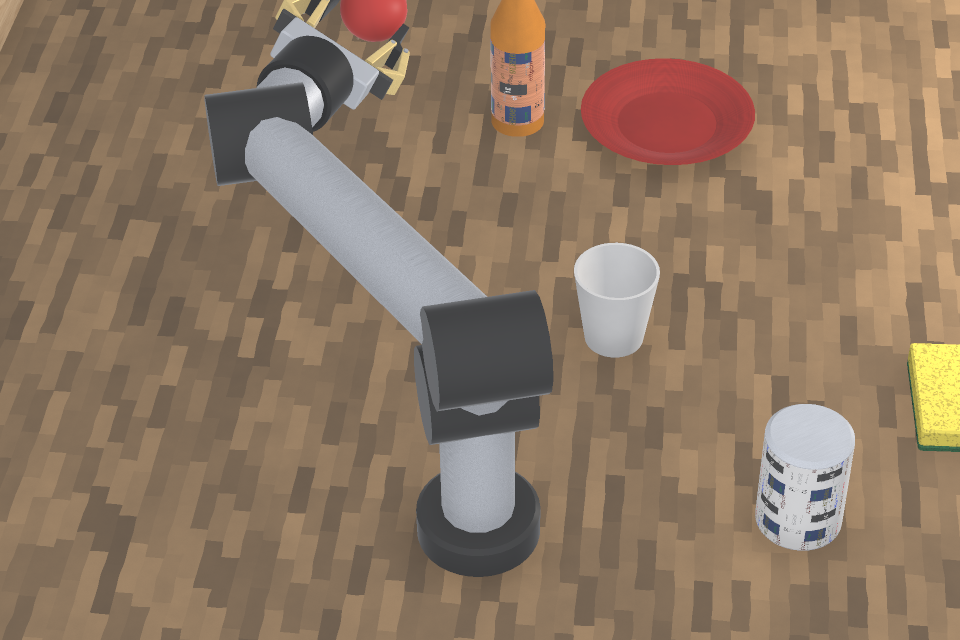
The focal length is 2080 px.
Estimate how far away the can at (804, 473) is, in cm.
179.5
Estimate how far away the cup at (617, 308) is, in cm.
193.3
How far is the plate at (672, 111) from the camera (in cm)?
217.6
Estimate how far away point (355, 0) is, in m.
2.003
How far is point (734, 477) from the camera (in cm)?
182.9
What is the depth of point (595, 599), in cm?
173.2
